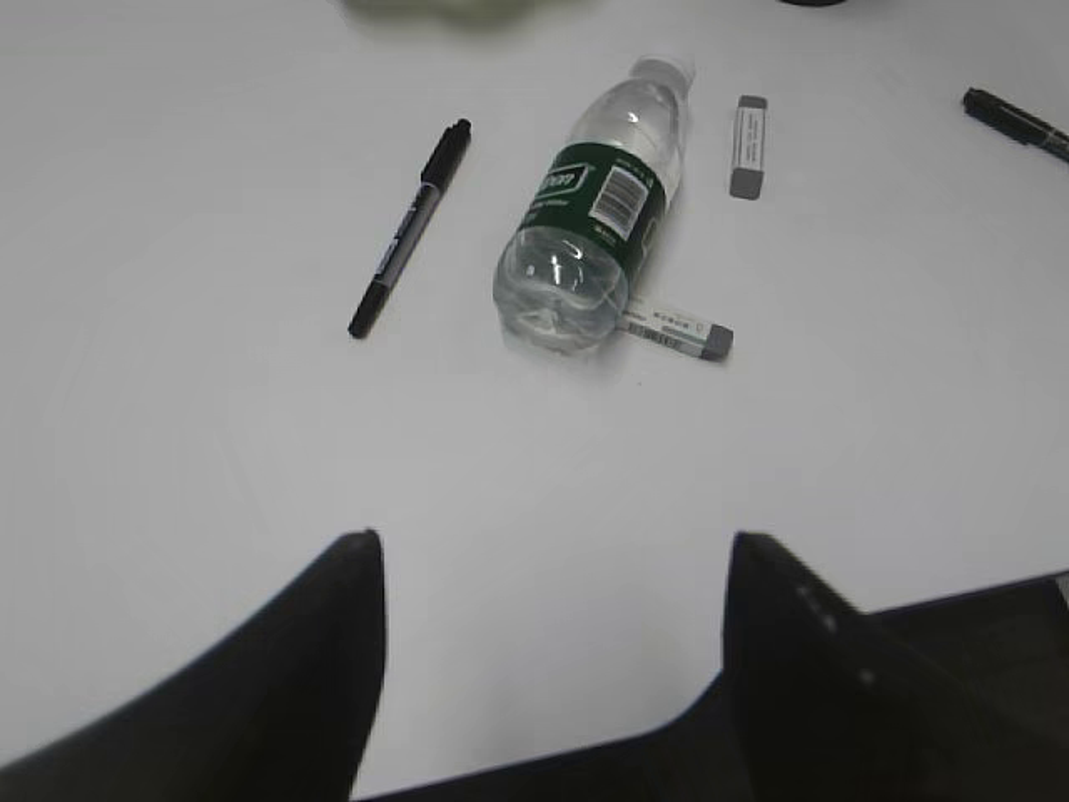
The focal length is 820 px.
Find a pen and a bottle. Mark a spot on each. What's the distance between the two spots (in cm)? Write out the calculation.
Pen: pixel (436, 176), depth: about 42.1 cm
Bottle: pixel (570, 266), depth: about 34.6 cm
Offset in the image plane: about 8.6 cm
Depth offset = 42.1 - 34.6 = 7.5 cm
Straight-line distance = sqrt(offset in the image plane^2 + depth offset^2) = sqrt(8.6^2 + 7.5^2) = 11.4 cm
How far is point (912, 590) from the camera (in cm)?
33.3
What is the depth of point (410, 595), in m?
0.327
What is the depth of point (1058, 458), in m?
0.363
